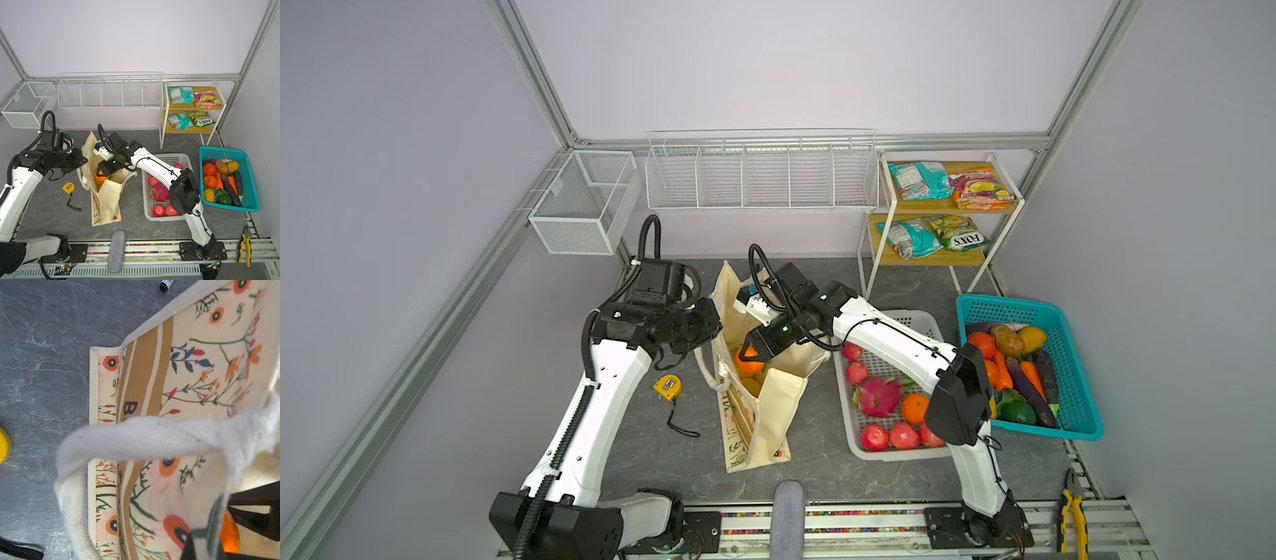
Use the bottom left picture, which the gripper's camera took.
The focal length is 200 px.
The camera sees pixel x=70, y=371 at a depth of 0.32 m.
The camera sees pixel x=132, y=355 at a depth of 0.25 m.
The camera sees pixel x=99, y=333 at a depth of 0.33 m.
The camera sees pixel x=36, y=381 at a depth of 0.31 m.
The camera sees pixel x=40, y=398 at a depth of 0.31 m.
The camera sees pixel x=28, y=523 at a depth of 0.31 m.
